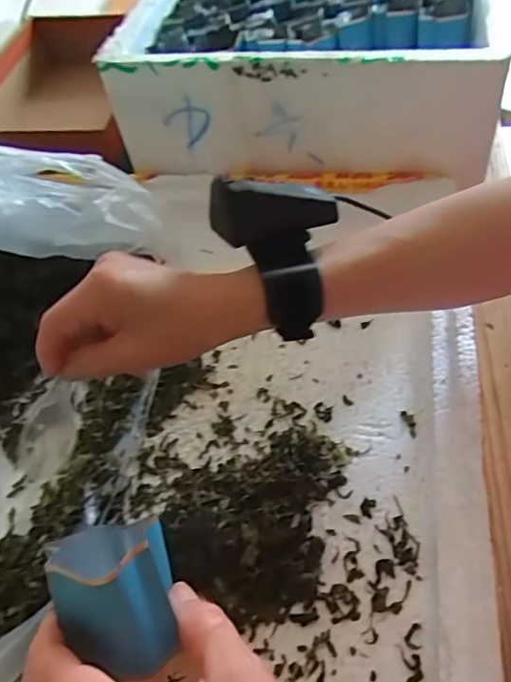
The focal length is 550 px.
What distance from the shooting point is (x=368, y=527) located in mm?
356

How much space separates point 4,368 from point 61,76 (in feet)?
1.824

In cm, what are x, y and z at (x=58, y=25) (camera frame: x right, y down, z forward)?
(-28.8, -46.7, 85.9)

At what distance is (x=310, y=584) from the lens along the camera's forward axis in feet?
1.113

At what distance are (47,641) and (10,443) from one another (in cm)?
22.8

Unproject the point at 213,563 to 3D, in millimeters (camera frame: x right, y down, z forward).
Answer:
(-25, 138, 347)

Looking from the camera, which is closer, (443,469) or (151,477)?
(443,469)

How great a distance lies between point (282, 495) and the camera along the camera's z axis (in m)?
0.371

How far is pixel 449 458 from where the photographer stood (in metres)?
0.353

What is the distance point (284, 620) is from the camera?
0.330m

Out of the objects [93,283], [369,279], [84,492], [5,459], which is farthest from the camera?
[5,459]

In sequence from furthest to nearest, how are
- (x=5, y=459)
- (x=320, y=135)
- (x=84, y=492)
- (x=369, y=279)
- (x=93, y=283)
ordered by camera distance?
(x=320, y=135) → (x=5, y=459) → (x=84, y=492) → (x=369, y=279) → (x=93, y=283)

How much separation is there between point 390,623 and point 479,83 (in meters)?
0.436

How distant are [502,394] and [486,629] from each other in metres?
0.200

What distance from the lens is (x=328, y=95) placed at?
50.4 centimetres

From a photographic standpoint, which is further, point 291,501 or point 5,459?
point 5,459

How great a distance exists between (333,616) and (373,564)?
40mm

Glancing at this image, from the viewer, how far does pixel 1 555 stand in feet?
1.224

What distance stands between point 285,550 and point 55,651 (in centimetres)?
15.5

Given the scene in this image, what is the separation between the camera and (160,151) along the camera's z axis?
0.567 m

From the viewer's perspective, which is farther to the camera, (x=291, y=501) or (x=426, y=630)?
(x=291, y=501)

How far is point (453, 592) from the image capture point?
1.007 feet

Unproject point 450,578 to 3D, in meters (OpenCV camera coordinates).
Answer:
(0.114, 0.138, 0.312)
